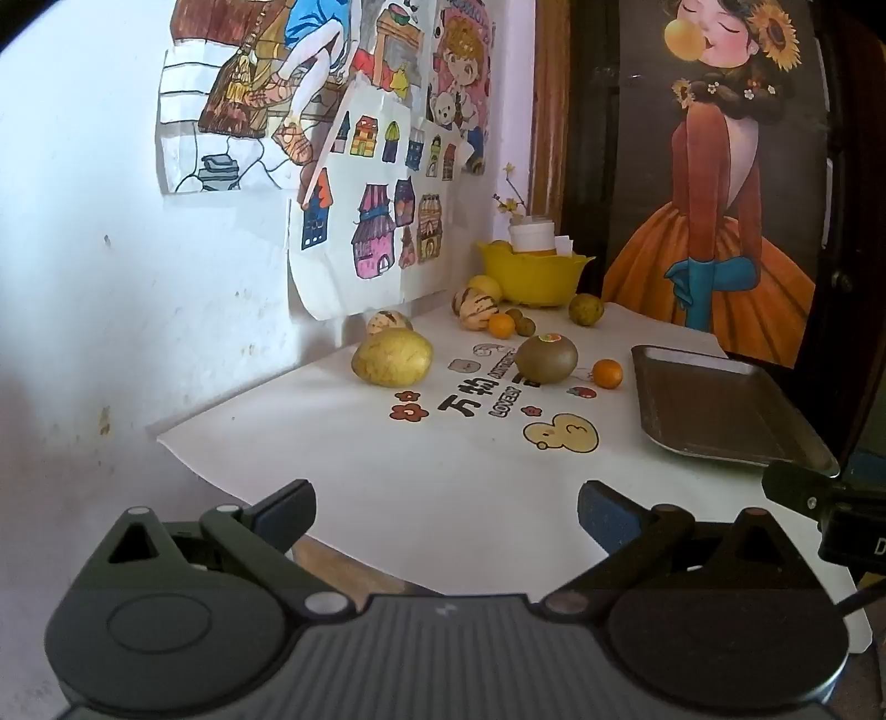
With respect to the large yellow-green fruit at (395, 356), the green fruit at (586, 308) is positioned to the right in the frame.
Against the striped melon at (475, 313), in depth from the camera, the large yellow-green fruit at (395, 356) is closer.
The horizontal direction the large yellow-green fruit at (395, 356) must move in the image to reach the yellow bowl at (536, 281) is right.
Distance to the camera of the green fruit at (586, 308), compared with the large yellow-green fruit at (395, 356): farther.
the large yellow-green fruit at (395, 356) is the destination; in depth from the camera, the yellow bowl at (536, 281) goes closer
